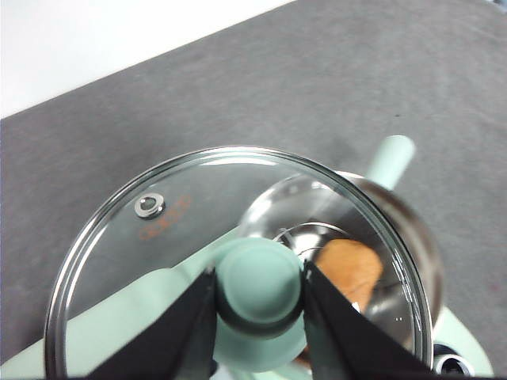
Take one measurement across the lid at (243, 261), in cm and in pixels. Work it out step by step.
Real size ≈ 15.6 cm
Edge pixels: (65, 261), (413, 262)
Size in the image = √((413 - 65)² + (262 - 261)²) = 348 px
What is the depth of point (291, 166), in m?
0.189
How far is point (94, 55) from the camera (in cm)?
47.9
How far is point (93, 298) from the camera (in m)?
0.167
